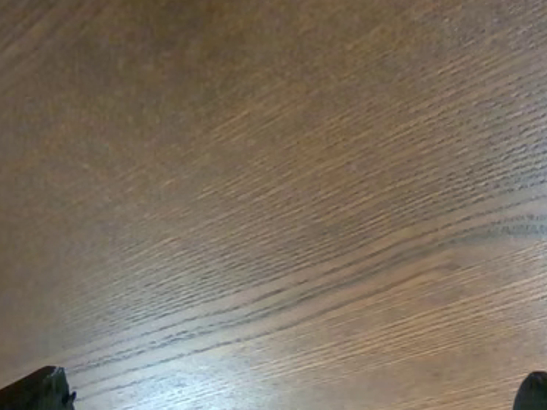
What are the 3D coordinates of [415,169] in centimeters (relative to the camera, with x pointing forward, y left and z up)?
(19.9, -6.0, 1.5)

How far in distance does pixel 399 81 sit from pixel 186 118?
3.69 inches

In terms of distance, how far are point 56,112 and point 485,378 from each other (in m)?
0.246

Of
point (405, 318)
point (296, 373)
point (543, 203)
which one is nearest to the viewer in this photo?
point (543, 203)

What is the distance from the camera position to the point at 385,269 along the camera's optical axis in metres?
0.220

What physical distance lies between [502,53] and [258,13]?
9.4cm

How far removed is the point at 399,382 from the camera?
0.243 meters

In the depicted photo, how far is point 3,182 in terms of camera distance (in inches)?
10.10

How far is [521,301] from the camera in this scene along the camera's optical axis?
0.687ft

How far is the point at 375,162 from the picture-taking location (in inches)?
7.96

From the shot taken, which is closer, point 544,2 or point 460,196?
point 544,2

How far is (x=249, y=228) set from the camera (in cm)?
23.0

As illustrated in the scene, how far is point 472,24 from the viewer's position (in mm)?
173

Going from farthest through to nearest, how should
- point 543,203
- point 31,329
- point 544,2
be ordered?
1. point 31,329
2. point 543,203
3. point 544,2

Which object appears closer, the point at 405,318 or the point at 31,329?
the point at 405,318

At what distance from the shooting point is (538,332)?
8.38 inches

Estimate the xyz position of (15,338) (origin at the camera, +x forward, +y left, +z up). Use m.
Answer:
(0.303, 0.162, -0.084)

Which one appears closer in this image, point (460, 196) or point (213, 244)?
point (460, 196)

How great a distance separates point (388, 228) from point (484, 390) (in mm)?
101

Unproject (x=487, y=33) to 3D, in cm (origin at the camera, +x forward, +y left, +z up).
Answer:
(17.3, -7.9, 6.3)

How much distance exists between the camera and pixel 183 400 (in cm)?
28.7

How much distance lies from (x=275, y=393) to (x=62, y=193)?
0.158m

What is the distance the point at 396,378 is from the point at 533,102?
14.9 centimetres
